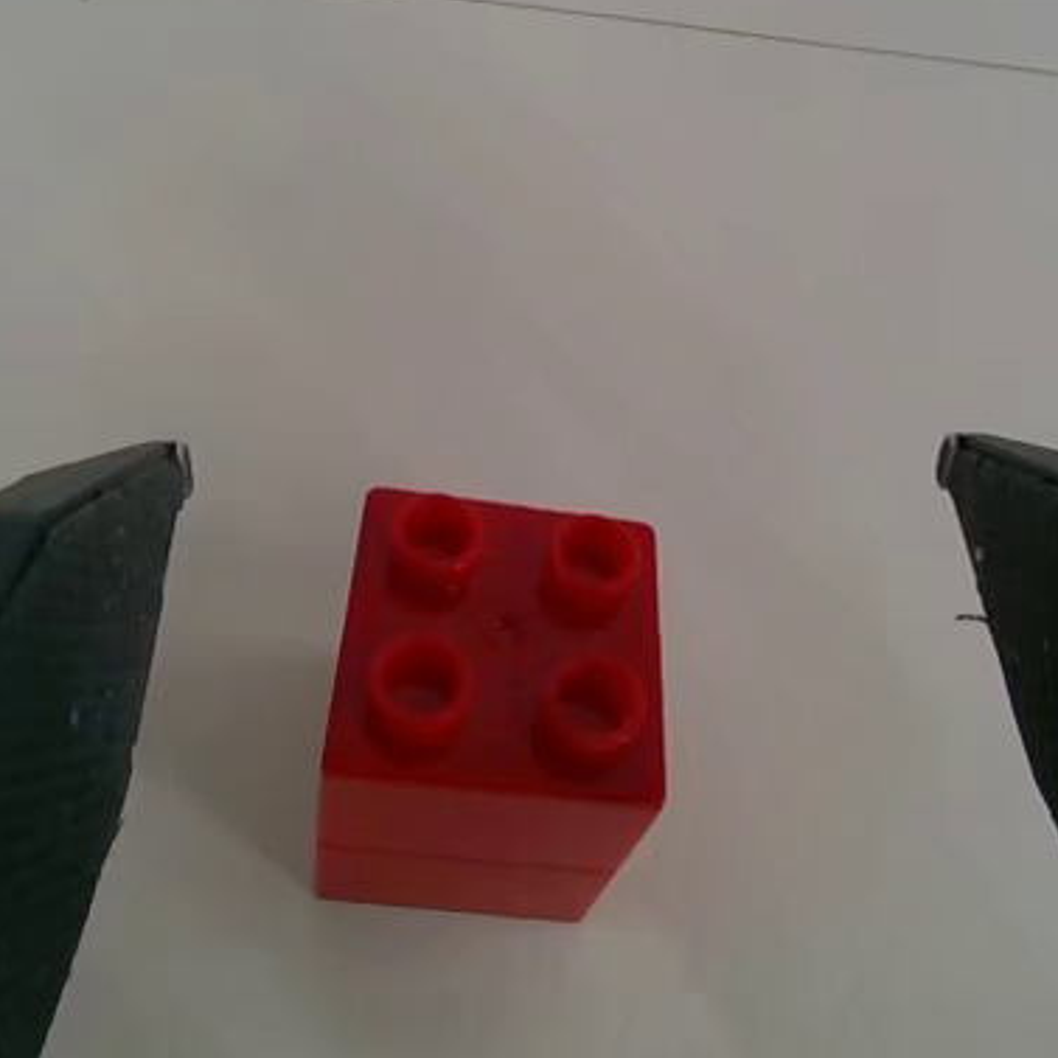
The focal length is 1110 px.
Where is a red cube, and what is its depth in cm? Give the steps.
Location: (486, 700)
Edges: (336, 691), (663, 722)
Size in the image = √((663 - 336)² + (722 - 691)²) = 328 px
Physical size ≈ 3.2 cm
Distance = focal length × physical size / size in the image = 1110 × 3.2 / 328 = 10.8 cm
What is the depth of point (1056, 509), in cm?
8.3
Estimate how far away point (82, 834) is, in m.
0.08
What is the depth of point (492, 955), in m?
0.13
